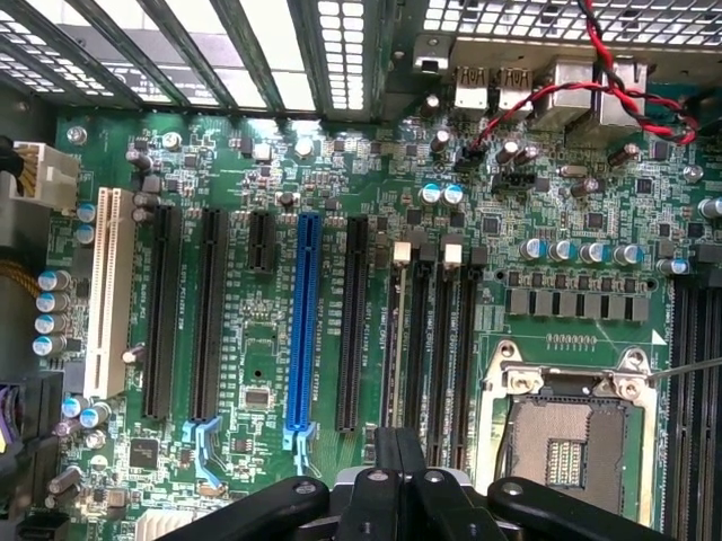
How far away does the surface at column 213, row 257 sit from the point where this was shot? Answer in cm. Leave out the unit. 19
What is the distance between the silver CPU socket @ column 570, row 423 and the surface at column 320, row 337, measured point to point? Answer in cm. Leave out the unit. 11
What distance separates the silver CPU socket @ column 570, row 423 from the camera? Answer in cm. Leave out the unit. 19
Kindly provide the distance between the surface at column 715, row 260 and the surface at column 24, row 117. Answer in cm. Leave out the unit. 30
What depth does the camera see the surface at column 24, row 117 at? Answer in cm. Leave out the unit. 18
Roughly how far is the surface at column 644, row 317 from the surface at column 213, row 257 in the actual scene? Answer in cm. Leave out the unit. 18
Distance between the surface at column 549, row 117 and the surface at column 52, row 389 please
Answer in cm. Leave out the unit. 23
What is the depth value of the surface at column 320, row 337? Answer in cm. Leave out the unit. 19
